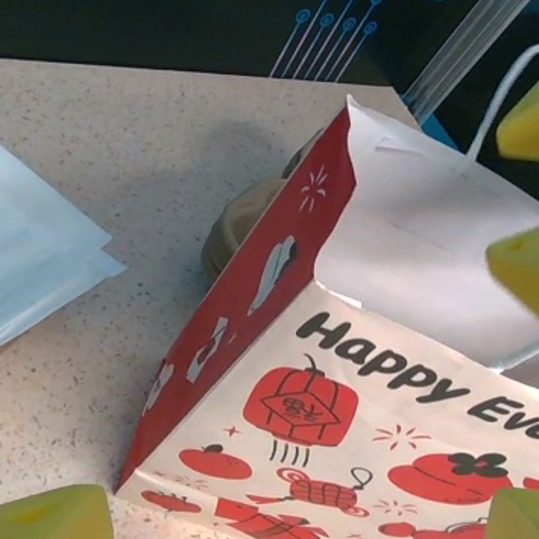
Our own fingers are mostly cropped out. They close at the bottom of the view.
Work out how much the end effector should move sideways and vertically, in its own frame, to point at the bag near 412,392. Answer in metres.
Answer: 0.042 m to the right, 0.059 m down
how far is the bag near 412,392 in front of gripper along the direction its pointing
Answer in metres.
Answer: 0.115 m
